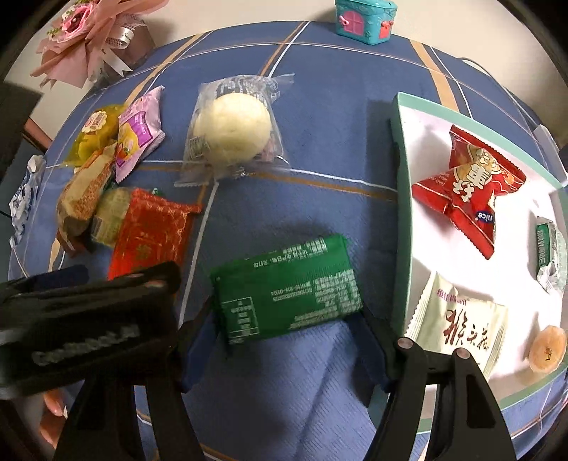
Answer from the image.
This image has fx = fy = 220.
Identify whichever of the green snack packet at pixel (x=273, y=293) and the red packet at pixel (x=156, y=226) lies farther from the camera.
Answer: The red packet.
Would you say the green snack packet at pixel (x=273, y=293) is wider than 2 cm?
Answer: Yes.
Q: distance between the green snack packet at pixel (x=273, y=293) and the red packet at pixel (x=156, y=226)? Use cm.
Answer: About 9.4 cm.
